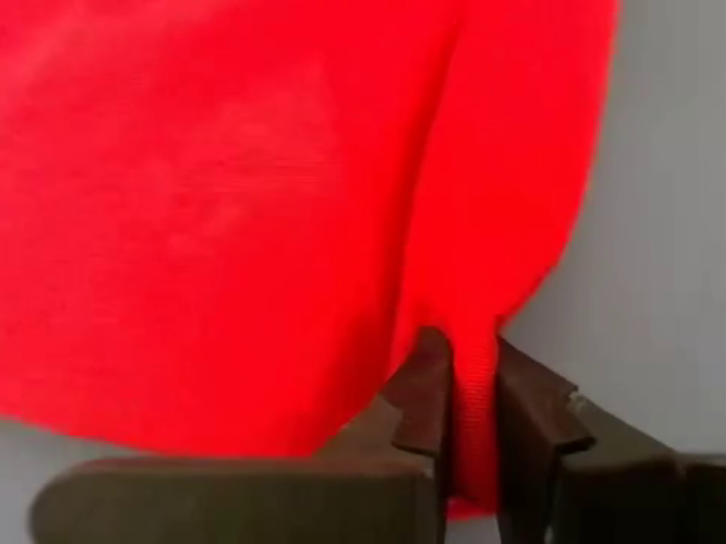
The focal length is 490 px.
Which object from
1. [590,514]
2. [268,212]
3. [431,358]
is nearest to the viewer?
[590,514]

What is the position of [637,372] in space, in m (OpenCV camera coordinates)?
(0.058, 0.021, 0.098)

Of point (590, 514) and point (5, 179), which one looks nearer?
point (590, 514)

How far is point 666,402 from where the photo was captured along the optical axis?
0.10 m

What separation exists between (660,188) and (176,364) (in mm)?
122

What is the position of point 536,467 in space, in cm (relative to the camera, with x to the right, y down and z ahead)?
(2.3, 2.6, 6.3)

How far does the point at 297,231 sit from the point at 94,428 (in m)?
0.06

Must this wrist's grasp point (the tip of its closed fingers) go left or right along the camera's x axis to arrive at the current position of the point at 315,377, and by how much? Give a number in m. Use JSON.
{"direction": "left", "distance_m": 0.032}

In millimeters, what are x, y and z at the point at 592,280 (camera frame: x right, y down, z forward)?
(52, 2, 106)

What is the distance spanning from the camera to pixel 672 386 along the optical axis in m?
0.10

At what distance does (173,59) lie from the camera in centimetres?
12.9

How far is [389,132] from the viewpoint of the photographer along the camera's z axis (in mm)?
124

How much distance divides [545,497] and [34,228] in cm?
12.6

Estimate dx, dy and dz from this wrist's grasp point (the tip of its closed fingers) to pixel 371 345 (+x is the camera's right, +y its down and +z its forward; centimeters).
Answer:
(-1.9, -0.4, 0.6)

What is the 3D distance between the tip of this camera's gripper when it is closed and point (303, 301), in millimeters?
39

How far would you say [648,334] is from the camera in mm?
101

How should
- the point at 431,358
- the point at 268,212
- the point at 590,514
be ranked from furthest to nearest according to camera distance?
the point at 268,212, the point at 431,358, the point at 590,514

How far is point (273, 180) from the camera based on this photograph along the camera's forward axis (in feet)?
0.40

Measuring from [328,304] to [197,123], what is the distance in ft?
0.18

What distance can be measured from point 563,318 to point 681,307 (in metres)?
0.03

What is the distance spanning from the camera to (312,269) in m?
0.12

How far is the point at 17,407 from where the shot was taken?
4.63 inches

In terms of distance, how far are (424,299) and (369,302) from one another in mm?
16

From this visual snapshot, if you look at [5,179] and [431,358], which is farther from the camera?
[5,179]

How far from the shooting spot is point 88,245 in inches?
4.86
